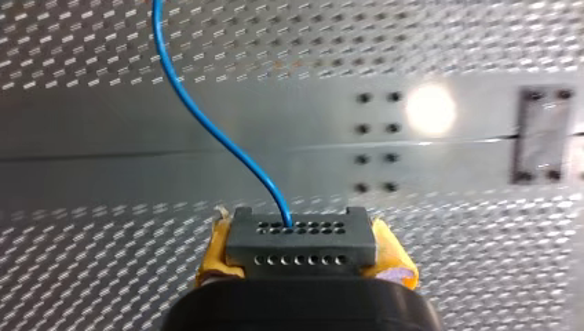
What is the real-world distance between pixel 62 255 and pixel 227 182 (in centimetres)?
18.5

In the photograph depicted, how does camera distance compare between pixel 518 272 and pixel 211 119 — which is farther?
pixel 518 272

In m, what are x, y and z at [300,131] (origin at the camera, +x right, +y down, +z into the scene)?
(0.007, -0.045, 0.413)

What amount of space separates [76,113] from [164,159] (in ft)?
0.30

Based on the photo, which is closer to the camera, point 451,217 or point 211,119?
point 211,119

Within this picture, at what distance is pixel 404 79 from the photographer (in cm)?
40.7

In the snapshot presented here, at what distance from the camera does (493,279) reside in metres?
0.46

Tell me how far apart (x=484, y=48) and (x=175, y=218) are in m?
0.35

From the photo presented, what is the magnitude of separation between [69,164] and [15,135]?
5.6 centimetres

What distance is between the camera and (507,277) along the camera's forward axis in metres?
0.46

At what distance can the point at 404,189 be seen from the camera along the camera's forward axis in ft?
1.41

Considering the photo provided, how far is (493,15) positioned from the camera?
39.8 centimetres

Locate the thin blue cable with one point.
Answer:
(212, 130)

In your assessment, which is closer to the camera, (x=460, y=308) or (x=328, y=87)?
(x=328, y=87)

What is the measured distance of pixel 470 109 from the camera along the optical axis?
0.42m

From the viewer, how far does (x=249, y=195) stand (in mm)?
423

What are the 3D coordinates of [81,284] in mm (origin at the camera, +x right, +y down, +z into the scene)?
(-220, 112, 433)

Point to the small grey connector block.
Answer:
[303, 257]

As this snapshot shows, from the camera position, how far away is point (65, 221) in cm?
41.9
